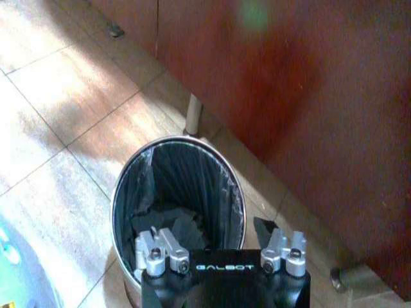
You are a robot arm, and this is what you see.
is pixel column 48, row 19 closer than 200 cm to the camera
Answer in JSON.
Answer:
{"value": true}
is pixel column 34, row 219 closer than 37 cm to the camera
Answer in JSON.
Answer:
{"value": false}
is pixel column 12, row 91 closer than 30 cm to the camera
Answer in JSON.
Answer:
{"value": false}
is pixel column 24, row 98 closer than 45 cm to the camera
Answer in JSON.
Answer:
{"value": false}
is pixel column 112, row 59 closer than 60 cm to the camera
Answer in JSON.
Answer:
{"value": false}
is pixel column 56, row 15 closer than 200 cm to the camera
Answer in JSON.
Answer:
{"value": true}
